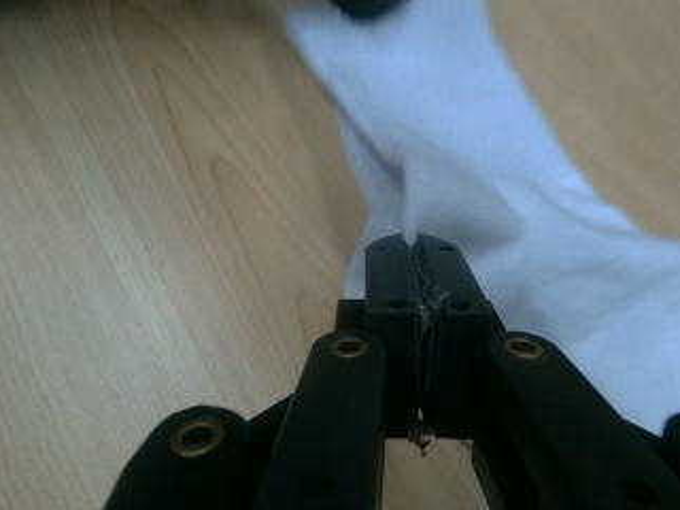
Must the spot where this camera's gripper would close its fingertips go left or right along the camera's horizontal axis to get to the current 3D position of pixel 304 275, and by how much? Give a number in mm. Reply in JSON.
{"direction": "left", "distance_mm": 26}

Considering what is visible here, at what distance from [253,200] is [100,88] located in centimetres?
7.8

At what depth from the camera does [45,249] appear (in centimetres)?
15.8

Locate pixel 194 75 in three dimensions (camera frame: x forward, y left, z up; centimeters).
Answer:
(18.3, 5.7, 7.0)

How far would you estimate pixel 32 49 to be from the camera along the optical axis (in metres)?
0.186

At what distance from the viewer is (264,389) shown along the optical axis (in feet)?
0.469

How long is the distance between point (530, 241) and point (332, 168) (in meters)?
0.073

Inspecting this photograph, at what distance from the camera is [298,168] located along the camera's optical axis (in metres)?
0.169

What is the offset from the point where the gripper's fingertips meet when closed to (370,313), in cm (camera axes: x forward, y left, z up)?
(-3.2, 0.9, -0.4)

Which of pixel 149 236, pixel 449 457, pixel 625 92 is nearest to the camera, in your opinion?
pixel 449 457

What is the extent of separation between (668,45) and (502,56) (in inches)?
2.98

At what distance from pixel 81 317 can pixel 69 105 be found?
84 millimetres

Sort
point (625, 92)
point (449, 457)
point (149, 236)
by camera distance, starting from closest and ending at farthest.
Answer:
point (449, 457), point (149, 236), point (625, 92)

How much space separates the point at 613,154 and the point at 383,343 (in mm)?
148

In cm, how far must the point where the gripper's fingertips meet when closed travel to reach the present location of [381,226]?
5.2

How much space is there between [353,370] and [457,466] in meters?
0.088

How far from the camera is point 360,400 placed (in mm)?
61

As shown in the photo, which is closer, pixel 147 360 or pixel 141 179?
pixel 147 360

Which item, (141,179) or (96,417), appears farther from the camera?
(141,179)

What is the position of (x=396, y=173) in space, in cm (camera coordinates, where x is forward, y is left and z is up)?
(16.3, -2.0, 2.9)

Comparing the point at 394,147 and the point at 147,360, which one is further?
the point at 394,147

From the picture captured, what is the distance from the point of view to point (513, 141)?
0.170 m

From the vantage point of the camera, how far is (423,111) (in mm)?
173

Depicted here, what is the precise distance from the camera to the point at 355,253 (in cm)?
15.8

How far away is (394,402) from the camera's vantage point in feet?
0.264

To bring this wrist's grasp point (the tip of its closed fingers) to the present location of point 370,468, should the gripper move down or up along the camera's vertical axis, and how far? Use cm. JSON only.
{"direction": "down", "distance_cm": 1.7}

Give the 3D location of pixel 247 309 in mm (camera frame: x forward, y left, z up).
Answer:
(151, 30, -18)
